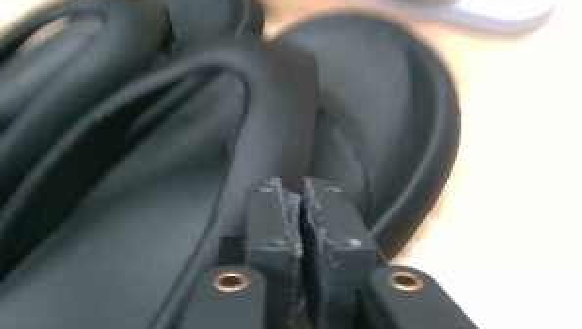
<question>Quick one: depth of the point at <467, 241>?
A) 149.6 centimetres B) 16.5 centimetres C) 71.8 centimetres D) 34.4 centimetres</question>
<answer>B)</answer>
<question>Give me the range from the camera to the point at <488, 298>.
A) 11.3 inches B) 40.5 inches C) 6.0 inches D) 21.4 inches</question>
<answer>C)</answer>
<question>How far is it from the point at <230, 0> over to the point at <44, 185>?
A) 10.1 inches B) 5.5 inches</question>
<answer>B)</answer>
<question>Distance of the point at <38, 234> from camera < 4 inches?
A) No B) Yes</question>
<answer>A)</answer>
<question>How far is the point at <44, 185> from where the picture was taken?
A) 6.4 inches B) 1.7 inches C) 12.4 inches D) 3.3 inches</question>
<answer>A)</answer>
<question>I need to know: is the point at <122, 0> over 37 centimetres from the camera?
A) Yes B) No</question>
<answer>B)</answer>
